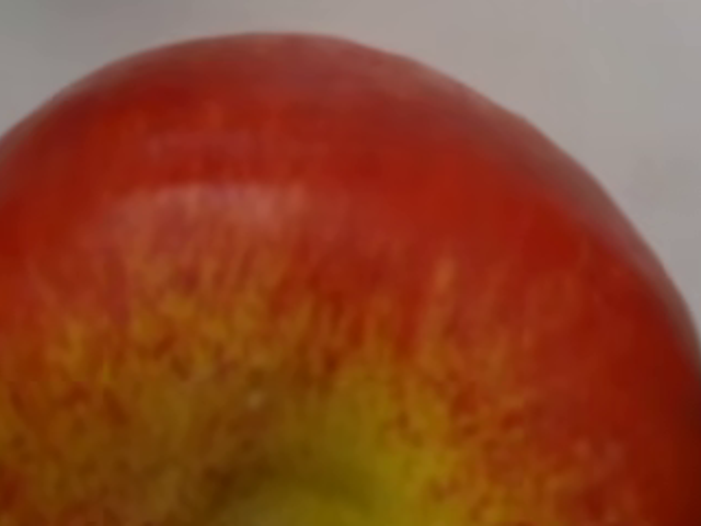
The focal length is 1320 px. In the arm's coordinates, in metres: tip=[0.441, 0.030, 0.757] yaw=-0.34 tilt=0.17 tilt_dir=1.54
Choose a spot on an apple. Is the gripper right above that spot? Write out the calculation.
Apple: at (266, 307)
Where the gripper would land: (288, 413)
Offset right in the picture: about -0.002 m
Offset up in the picture: about 0.020 m
Picture right, in the arm's axes = (cos(yaw), sin(yaw)) = (cos(-0.34), sin(-0.34)) = (0.943, -0.333)
Picture up, in the arm's axes = (-sin(yaw), cos(yaw)) = (0.333, 0.943)
Move = offset right * picture right + offset up * picture up = -0.002 * (0.943, -0.333) + 0.020 * (0.333, 0.943) = (0.005, 0.020) m
Target = tip + move = (0.441, 0.030) + (0.005, 0.020) = (0.446, 0.050) m
Distance to move = sqrt(0.005^2 + 0.020^2) = 0.021 m
Lined up (within 0.02 m)? 0.021 >= 0.02, so no
